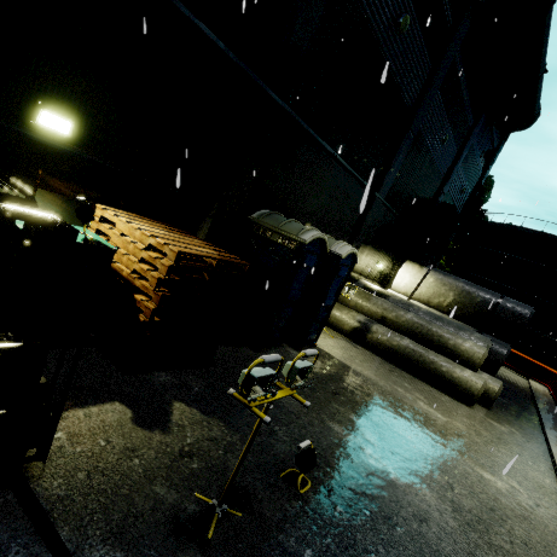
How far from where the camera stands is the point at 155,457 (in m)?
3.95

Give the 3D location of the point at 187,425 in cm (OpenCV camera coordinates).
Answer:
(-119, 192, 477)

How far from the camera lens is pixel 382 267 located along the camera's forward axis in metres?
20.2

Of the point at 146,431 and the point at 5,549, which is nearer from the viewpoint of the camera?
the point at 5,549

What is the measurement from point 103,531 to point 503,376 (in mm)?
23986

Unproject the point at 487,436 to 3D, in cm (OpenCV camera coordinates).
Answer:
(523, 406, 1006)

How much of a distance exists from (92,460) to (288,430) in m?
3.09

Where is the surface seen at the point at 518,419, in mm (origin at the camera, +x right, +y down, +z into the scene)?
(7973, 4821, 13483)

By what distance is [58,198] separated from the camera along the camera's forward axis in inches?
233

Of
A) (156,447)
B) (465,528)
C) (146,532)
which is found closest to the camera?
(146,532)

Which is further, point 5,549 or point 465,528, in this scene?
point 465,528

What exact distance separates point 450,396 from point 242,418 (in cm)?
918

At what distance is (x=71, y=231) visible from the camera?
8.70 ft

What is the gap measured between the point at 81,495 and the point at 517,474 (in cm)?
889

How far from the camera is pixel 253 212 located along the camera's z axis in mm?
9839

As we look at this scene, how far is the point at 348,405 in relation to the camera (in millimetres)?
7947

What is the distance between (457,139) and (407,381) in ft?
45.4

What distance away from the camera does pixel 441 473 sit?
680cm

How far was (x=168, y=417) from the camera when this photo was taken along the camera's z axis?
187 inches

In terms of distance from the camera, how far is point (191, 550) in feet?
10.1

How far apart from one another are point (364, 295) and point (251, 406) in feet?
40.0

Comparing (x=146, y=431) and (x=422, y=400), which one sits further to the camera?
(x=422, y=400)

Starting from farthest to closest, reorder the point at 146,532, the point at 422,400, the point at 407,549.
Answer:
the point at 422,400
the point at 407,549
the point at 146,532
